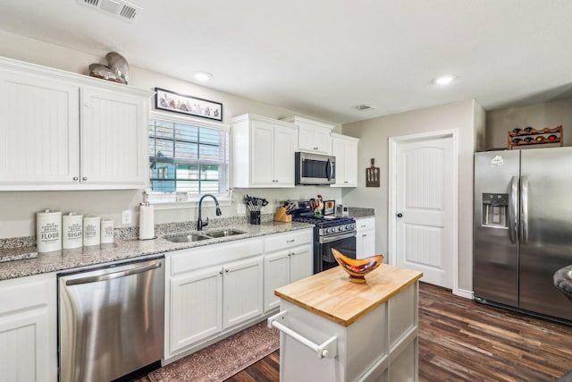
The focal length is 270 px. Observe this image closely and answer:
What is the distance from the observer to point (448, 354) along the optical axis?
7.50 feet

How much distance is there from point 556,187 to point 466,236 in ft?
3.34

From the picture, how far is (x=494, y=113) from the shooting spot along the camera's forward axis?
3.93m

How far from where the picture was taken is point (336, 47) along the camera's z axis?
2.19m

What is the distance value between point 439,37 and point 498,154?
1829 millimetres

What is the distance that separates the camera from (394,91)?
3.17 meters

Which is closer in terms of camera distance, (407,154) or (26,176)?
(26,176)

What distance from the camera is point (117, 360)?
1.88 m

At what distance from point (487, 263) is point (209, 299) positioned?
3139mm

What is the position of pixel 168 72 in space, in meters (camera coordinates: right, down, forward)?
(-1.14, -1.14, 2.65)

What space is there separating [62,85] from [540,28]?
131 inches

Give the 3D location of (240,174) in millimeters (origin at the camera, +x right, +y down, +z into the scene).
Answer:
(-522, -196, 3164)

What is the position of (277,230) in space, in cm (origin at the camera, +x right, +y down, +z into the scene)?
(-9, 41, 286)

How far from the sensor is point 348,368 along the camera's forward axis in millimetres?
1199

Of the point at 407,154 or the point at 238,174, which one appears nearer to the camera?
the point at 238,174

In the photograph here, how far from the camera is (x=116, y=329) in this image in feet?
6.13

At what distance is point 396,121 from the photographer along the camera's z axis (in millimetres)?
4141

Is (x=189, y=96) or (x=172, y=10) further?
(x=189, y=96)

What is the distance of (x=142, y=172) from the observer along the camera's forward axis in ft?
7.52

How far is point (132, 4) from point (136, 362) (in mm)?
2391

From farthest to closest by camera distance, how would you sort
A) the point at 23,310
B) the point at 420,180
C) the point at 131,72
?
the point at 420,180
the point at 131,72
the point at 23,310

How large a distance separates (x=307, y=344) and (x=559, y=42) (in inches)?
110

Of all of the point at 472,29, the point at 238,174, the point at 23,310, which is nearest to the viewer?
the point at 23,310
